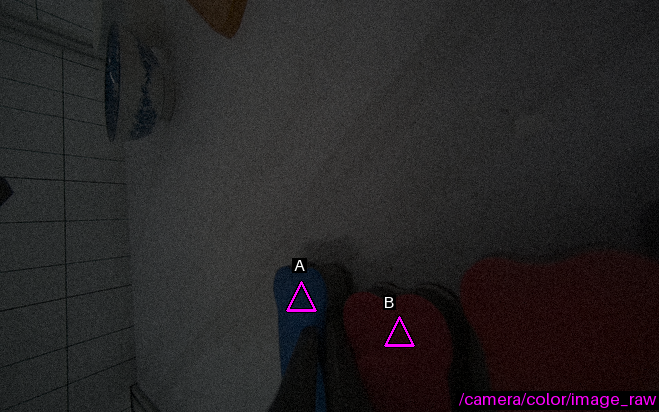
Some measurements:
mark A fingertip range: 18 mm
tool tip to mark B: 36 mm
